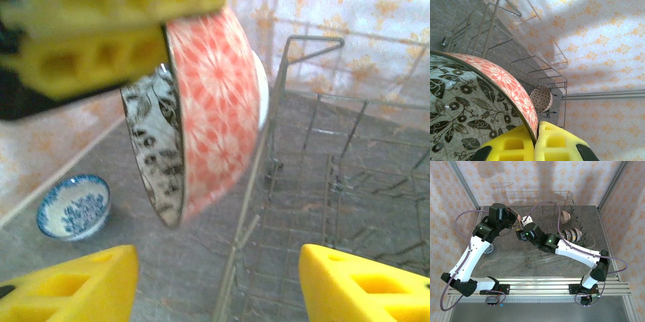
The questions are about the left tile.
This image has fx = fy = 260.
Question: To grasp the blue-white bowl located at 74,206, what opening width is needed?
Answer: 11.4 centimetres

